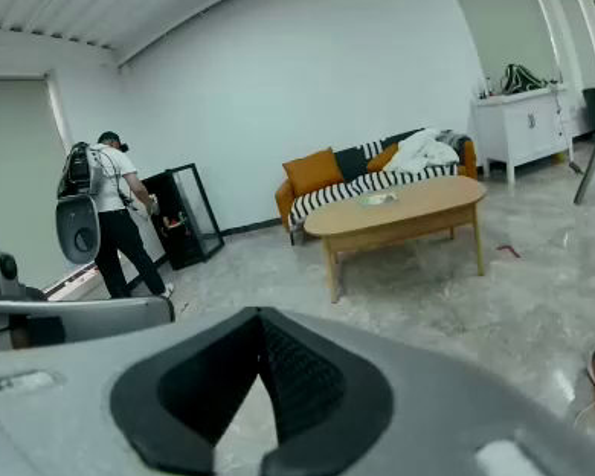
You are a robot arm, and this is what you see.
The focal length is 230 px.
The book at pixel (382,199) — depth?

1.26 metres

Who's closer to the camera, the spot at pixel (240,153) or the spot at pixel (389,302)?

The spot at pixel (389,302)

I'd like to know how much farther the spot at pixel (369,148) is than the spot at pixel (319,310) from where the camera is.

0.82 metres

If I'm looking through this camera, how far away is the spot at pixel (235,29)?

1.76 metres

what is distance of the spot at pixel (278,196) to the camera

1.88 metres

